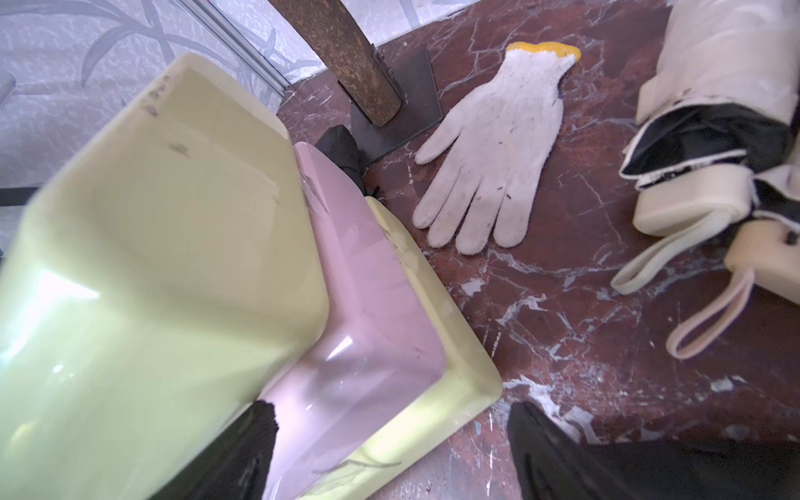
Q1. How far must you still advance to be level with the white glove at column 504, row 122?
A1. 25.5 centimeters

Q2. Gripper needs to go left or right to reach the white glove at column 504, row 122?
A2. right

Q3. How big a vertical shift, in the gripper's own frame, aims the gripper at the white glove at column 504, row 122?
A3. up 7.0 centimeters

